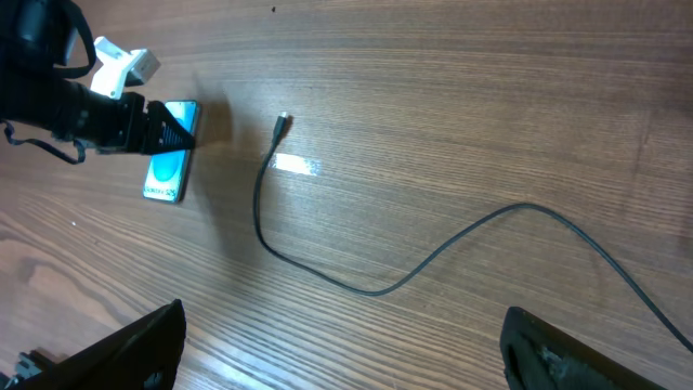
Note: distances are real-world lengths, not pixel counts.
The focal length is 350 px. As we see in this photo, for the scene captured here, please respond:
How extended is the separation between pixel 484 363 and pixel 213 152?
1.299 feet

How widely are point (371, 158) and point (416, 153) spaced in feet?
0.158

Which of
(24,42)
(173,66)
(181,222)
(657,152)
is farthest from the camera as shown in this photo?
(173,66)

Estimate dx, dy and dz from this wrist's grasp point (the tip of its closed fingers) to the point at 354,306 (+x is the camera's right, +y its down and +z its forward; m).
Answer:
(0.012, 0.080, 0.266)

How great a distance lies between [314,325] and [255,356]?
0.084m

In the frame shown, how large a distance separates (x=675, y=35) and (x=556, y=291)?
24.1 centimetres

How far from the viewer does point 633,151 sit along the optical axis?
0.294 metres

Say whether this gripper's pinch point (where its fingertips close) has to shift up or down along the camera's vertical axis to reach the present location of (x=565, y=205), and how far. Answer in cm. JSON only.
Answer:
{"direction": "up", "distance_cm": 2.5}

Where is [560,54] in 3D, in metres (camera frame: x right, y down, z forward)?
(0.206, -0.132, 0.329)

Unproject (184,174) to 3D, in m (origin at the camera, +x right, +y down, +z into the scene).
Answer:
(-0.216, -0.026, 0.478)

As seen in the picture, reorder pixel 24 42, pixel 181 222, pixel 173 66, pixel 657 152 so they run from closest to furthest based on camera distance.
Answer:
pixel 657 152
pixel 24 42
pixel 181 222
pixel 173 66

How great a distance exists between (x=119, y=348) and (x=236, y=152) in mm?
406

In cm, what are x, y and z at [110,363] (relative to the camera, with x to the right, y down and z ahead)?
(-4.4, 3.2, 6.6)

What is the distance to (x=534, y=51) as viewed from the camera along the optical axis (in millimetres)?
338

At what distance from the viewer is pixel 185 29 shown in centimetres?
53.5

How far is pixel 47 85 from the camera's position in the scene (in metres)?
0.330

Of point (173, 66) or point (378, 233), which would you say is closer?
point (378, 233)

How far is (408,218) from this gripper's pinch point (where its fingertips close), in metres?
0.270

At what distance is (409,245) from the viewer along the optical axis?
0.351 metres

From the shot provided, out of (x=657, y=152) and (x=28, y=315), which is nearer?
(x=657, y=152)

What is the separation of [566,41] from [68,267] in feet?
2.363

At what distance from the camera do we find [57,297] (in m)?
0.539

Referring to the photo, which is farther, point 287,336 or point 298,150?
point 298,150

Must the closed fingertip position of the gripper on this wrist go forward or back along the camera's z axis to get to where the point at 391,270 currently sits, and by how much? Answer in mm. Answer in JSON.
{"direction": "forward", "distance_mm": 259}

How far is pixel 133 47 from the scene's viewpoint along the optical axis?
57.7cm

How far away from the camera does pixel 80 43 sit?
62.9 centimetres

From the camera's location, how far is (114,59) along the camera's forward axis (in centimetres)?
41.0
